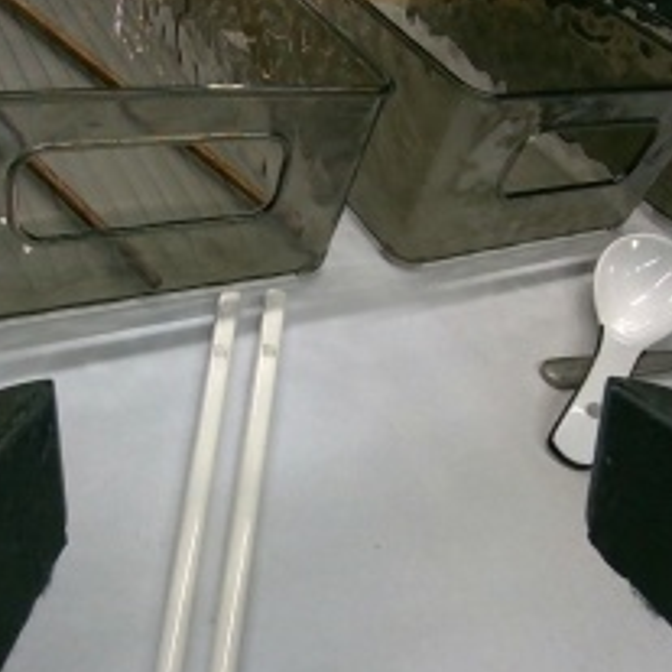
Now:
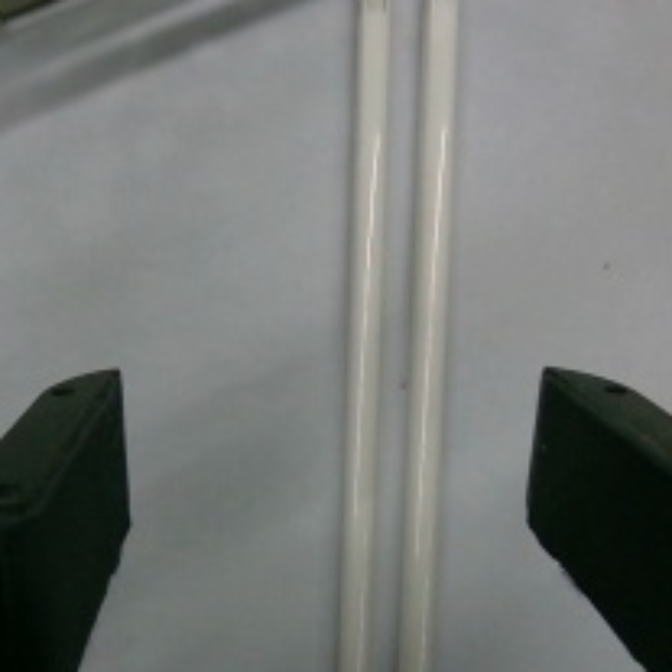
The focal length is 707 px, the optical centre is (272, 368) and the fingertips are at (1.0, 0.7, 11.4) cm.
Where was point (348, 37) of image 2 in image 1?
[200, 373]
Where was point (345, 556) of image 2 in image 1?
out of view
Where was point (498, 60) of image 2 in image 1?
[303, 400]
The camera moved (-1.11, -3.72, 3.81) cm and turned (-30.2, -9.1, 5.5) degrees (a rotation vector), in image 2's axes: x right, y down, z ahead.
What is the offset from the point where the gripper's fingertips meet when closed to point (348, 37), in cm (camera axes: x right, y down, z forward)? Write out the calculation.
Same point in image 1: (200, 373)
Lens distortion: small
Without the rotation = (200, 373) rotated by (30.2, 9.1, -5.5) degrees = (294, -34)
Shift in y = -34 − 37 = -71 px
Pixels from centre = -34 − 368 = -402 px
Depth = (focal length × move down − pixels from centre × move ahead) / shift = (707 × (-3.72) − (-402) × 3.81) / (-71) = (-2630.04 − (-1531.62)) / (-71) = -1098.42 / (-71) = 15.5 cm
Right of the camera = (x − centre x) × depth / focal length = (348 − 272) × 15.5 / 707 = 1.7 cm
Down from the camera = (y − centre y) × depth / focal length = (37 − 368) × 15.5 / 707 = -7.3 cm
Offset = (right, down, depth) − fingertips = (1.7, -7.3, 15.5) − (1.0, 0.7, 11.4) = (0.7, -8.0, 4.1) cm
Between the fingers? no
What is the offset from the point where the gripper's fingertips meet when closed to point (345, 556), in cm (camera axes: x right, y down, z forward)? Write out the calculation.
Same point in image 1: out of view, so can't triangulate
Estimated depth ≈ 13.3 cm
Right of the camera = (x − centre x) × depth / focal length = (345 − 272) × 13.3 / 707 = 1.4 cm
Down from the camera = (y − centre y) × depth / focal length = (556 − 368) × 13.3 / 707 = 3.5 cm
Offset = (right, down, depth) − fingertips = (1.4, 3.5, 13.3) − (1.0, 0.7, 11.4) = (0.4, 2.8, 1.9) cm
Between the fingers? no
